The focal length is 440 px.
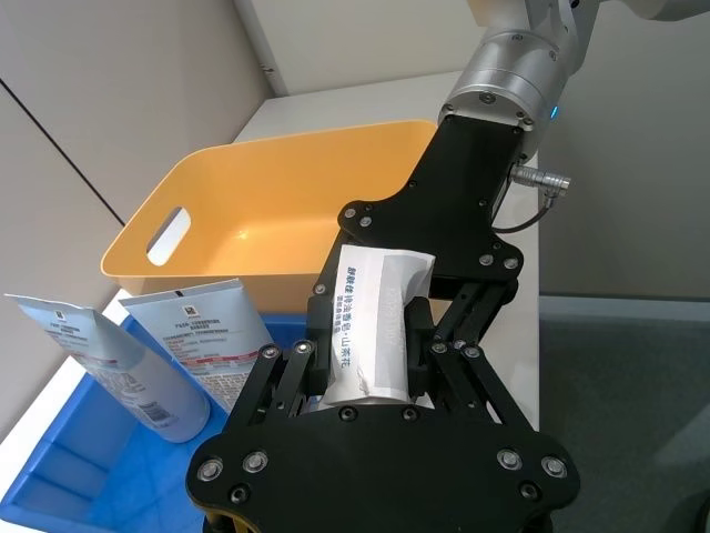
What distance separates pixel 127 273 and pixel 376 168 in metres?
0.27

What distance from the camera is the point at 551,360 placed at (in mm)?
1086

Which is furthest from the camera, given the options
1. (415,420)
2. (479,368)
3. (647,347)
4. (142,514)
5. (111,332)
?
(647,347)

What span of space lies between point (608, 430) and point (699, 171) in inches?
21.92

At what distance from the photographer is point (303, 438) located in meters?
0.11

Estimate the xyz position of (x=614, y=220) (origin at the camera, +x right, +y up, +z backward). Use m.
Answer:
(0.555, 0.099, -0.925)

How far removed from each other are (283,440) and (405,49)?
2.596ft

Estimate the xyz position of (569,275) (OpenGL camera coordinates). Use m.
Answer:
(0.532, -0.022, -1.073)

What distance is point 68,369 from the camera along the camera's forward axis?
0.49 m

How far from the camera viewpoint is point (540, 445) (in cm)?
10.6

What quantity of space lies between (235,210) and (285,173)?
8.8 centimetres

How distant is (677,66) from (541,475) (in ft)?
2.75

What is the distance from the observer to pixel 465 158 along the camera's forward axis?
21.0 centimetres

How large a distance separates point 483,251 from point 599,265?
1000 millimetres

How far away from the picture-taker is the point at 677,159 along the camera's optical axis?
0.80 meters

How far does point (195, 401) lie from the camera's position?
36.9cm

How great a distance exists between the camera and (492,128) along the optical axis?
22.1 cm

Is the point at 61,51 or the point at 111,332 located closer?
the point at 111,332

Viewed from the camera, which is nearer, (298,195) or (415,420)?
(415,420)

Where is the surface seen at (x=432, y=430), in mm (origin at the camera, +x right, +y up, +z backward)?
(20, -42, -111)

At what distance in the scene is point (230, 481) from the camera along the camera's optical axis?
0.327 feet

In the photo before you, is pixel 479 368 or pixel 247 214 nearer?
pixel 479 368

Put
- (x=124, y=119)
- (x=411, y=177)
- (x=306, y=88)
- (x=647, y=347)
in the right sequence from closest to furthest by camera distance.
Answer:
(x=411, y=177), (x=124, y=119), (x=306, y=88), (x=647, y=347)
